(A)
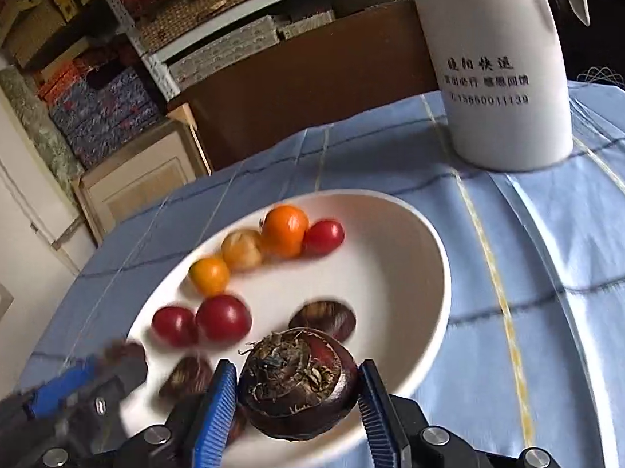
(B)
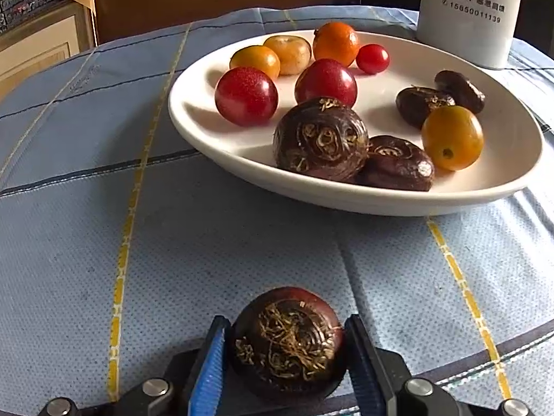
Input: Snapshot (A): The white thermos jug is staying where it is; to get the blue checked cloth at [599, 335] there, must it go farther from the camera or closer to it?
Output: farther
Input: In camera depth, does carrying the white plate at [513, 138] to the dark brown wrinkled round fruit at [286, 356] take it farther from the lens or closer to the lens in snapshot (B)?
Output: closer
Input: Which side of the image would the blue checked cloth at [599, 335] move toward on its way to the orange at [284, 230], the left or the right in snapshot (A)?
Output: left
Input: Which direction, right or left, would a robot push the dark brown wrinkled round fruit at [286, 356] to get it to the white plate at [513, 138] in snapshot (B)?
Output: right
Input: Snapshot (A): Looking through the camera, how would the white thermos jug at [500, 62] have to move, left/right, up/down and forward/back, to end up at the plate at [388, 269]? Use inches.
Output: left 3.9 inches / down 6.7 inches / forward 1.4 inches
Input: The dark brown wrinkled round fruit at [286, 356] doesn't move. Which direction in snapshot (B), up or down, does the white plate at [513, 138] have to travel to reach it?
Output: down
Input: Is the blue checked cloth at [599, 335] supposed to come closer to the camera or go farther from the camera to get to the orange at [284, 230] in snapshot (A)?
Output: farther
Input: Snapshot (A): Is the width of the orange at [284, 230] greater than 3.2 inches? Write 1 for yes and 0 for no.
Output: 0
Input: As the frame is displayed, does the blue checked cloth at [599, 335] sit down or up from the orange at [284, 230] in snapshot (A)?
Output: down
